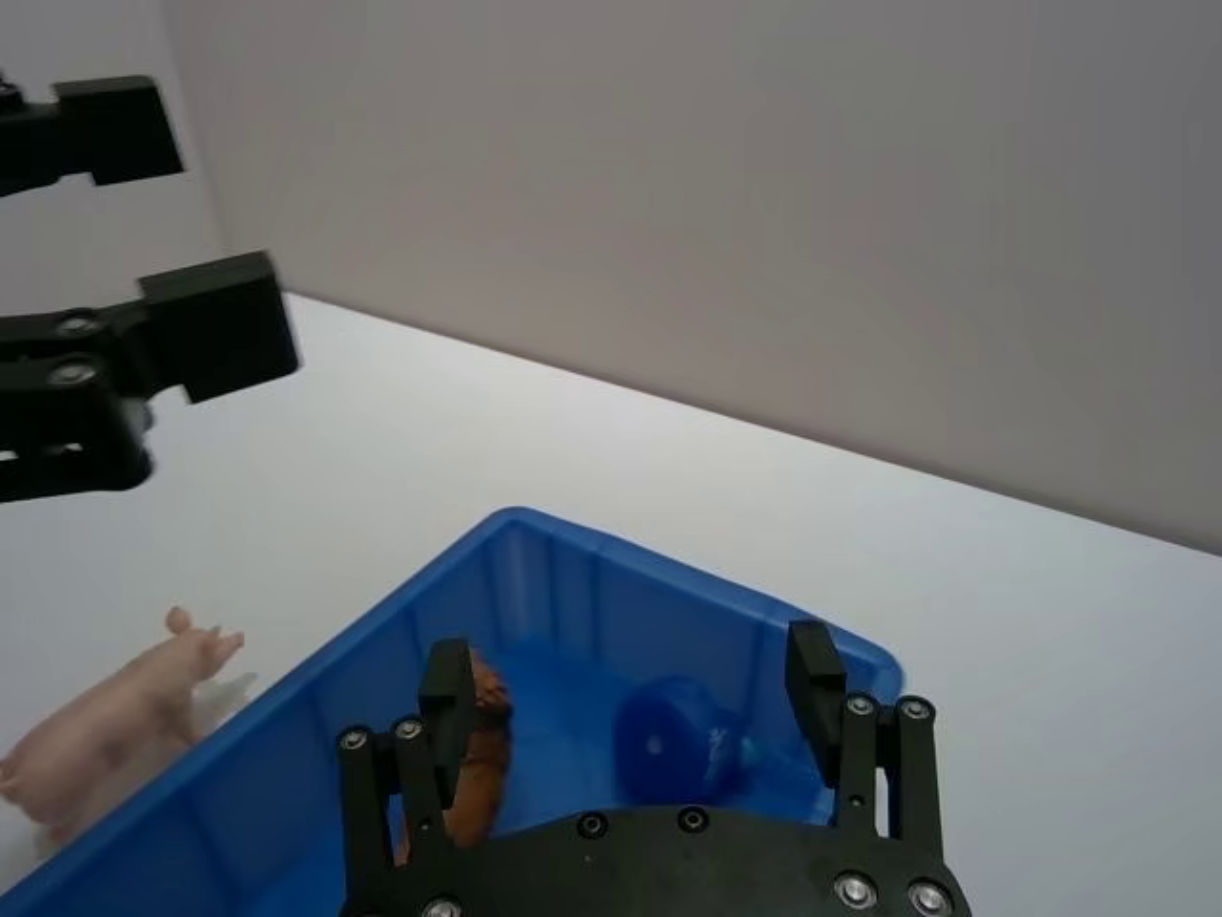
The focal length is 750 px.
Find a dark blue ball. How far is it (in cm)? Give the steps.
Position in the image: (669, 744)
Opposite edges: (613, 742), (741, 736)
Size in the image = sqrt((741 - 613)**2 + (742 - 736)**2) = 128 px
Physical size ~ 4.9 cm
Distance from the camera = focal length * physical size / size in the image = 750 * 4.9 / 128 = 28.7 cm
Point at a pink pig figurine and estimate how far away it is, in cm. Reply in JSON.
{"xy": [115, 719], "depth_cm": 27.4}
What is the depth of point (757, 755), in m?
0.304
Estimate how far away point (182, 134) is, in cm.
70.6
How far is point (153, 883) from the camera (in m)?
0.222
